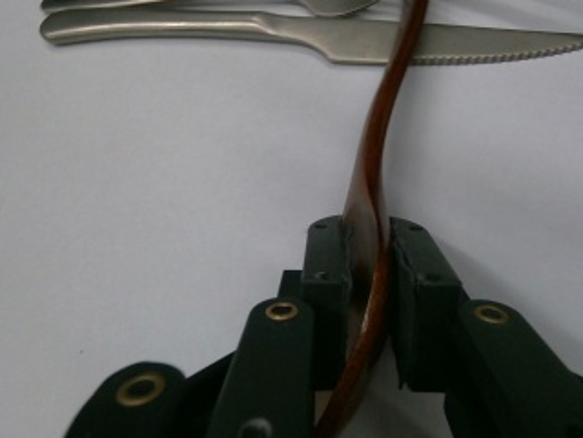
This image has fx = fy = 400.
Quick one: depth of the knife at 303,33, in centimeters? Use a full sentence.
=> The range from the camera to the knife at 303,33 is 15.7 cm.
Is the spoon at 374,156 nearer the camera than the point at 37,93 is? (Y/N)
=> Y
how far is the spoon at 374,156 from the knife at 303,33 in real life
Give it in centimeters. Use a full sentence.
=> The estimated distance from the spoon at 374,156 to the knife at 303,33 is 7.6 cm.
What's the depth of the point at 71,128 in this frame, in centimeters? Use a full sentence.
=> From the lens, the point at 71,128 is about 16.5 cm away.
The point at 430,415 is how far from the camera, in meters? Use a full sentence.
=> The camera is separated from the point at 430,415 by 0.088 m.
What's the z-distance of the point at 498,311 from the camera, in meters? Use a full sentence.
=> Relative to the camera, the point at 498,311 sits at a depth of 0.068 m.
